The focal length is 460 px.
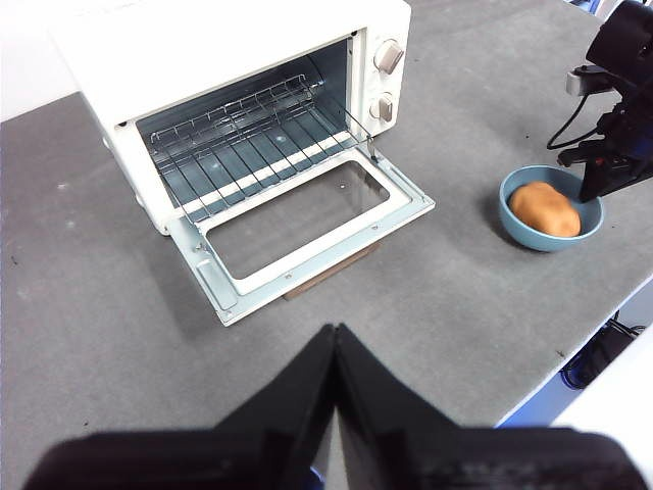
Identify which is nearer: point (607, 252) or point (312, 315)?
point (312, 315)

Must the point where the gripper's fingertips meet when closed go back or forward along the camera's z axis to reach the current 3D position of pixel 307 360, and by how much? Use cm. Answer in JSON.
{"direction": "back", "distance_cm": 1.8}

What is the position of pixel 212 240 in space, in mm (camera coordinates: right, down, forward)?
(-154, -7, 588)

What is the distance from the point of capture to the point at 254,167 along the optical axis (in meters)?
0.618

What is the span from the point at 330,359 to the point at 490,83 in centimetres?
76.4

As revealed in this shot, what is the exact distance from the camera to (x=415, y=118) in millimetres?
716

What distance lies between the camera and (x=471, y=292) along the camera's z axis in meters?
0.548

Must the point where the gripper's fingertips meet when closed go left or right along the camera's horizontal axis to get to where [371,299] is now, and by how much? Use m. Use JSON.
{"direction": "right", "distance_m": 0.043}

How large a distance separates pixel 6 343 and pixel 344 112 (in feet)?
1.611

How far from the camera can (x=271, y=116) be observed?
67.9 centimetres

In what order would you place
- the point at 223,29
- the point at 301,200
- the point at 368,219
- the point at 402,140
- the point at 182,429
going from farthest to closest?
the point at 402,140 > the point at 301,200 > the point at 368,219 > the point at 223,29 > the point at 182,429

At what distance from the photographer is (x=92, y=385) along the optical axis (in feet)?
1.597

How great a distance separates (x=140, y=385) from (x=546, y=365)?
1.410 feet

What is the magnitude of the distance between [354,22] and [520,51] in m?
0.444

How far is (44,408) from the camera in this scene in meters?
0.473

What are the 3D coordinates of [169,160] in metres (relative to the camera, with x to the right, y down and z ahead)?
(-0.218, -0.113, 0.615)

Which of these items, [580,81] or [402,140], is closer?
[580,81]

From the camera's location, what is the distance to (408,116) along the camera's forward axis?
71.9 cm

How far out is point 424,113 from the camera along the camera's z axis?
0.722m

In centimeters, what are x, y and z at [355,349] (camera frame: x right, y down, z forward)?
(0.5, 2.5, 11.2)

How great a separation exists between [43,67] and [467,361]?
2.397 ft

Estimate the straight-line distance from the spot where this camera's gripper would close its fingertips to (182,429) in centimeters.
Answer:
40.2

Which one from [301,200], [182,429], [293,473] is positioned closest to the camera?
[293,473]

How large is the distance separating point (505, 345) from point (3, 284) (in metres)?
0.588

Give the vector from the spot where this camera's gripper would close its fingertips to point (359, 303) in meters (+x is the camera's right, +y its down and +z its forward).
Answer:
(0.029, 0.038, 0.418)

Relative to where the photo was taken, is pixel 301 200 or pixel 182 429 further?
pixel 301 200

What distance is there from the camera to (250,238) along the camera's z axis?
592 mm
